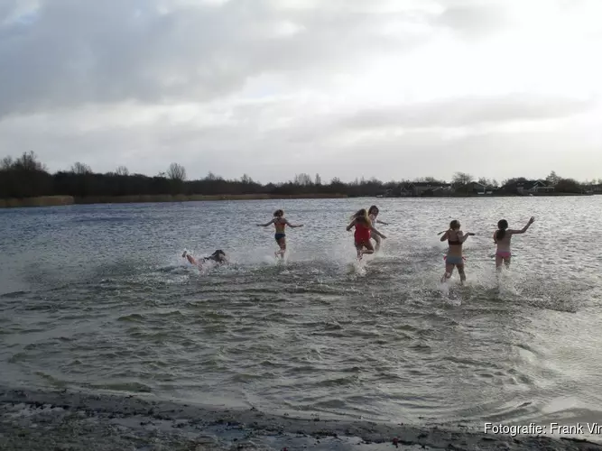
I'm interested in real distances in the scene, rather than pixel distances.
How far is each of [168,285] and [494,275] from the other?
26.1ft

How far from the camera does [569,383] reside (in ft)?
18.1

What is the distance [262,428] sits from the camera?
4317 mm

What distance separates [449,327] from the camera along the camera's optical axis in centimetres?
790

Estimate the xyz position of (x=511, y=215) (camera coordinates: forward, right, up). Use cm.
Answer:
(5006, 2007, 98)

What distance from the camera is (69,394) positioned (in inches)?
202

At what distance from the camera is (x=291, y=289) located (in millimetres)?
11256

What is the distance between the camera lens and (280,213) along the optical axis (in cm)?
1650

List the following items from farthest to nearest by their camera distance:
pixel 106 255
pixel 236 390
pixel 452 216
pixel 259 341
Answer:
pixel 452 216
pixel 106 255
pixel 259 341
pixel 236 390

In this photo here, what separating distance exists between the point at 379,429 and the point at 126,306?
22.3 feet

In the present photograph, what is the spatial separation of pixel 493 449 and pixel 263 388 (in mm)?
2376

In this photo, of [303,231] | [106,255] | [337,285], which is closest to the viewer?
[337,285]

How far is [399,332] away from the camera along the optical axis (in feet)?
25.0

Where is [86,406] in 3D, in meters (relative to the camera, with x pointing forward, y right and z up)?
(4.79, -2.00, -1.69)

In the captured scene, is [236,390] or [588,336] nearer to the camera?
[236,390]

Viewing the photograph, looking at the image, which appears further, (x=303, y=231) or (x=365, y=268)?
(x=303, y=231)

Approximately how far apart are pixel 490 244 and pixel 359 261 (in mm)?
8796

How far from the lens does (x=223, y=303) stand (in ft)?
32.5

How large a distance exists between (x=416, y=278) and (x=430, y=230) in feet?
58.8

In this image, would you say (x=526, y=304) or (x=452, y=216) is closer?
(x=526, y=304)

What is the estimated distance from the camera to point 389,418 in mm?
4650

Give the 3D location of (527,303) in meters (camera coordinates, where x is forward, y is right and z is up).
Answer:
(9.72, 4.19, -1.45)

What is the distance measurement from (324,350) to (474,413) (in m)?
2.38
